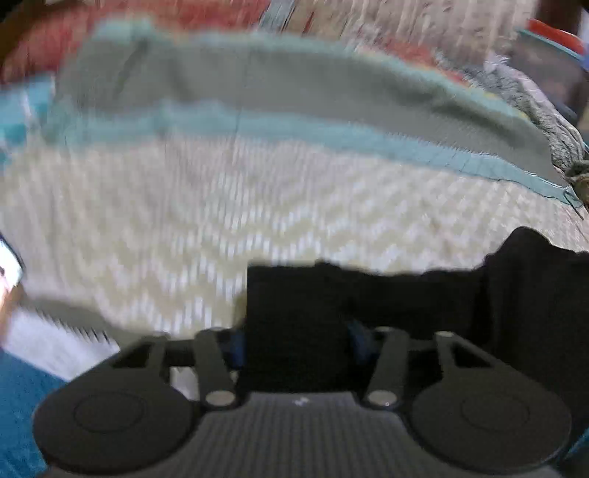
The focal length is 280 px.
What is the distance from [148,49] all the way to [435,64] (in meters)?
0.928

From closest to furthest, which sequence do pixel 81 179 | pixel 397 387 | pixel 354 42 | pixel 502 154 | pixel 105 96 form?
pixel 397 387
pixel 81 179
pixel 105 96
pixel 502 154
pixel 354 42

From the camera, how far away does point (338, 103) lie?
425 mm

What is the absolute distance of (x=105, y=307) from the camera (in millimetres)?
137

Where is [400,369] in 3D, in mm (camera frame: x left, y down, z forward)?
(-29, 35, 72)

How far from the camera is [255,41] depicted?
440mm

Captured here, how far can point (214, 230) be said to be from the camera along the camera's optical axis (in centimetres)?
19.6

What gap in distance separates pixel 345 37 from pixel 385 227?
2.707 feet

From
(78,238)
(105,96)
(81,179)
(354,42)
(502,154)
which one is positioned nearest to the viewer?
(78,238)

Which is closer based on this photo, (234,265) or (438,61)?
(234,265)

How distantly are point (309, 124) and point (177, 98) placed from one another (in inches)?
8.81

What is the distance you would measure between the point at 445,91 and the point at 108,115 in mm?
680

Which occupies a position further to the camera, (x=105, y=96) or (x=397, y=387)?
(x=105, y=96)

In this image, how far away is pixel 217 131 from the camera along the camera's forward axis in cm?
31.0

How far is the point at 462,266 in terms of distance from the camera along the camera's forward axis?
0.214 m

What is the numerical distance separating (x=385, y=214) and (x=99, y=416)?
0.815 ft

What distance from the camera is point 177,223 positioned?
197 millimetres

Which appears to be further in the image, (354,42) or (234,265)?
(354,42)

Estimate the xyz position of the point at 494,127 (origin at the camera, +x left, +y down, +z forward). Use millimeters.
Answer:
(-483, -310, 506)

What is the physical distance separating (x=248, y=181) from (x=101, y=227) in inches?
5.51

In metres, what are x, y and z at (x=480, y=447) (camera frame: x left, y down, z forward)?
(-0.037, 0.040, 0.036)

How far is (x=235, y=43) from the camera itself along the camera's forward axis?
0.431m

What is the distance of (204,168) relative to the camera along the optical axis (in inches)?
9.91
